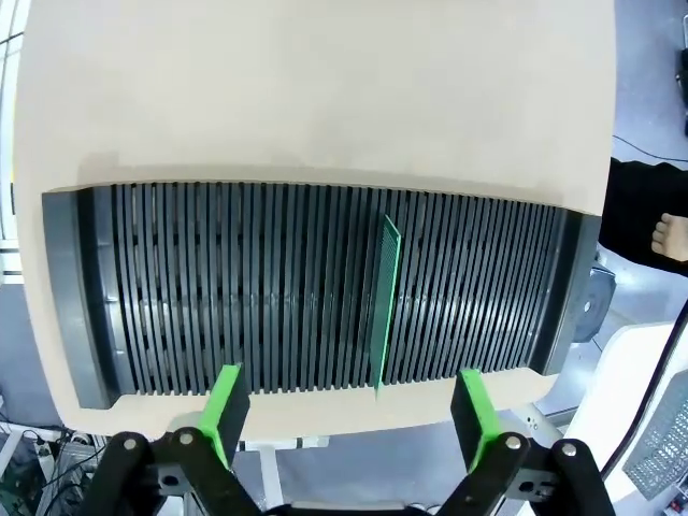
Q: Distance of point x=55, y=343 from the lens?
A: 27.8 centimetres.
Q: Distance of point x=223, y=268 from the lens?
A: 27.5 centimetres.
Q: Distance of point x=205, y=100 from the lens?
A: 25.6 centimetres.
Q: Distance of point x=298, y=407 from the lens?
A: 35.7 centimetres.
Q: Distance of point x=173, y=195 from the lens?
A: 25.1 centimetres.
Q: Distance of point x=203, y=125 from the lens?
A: 26.2 centimetres.
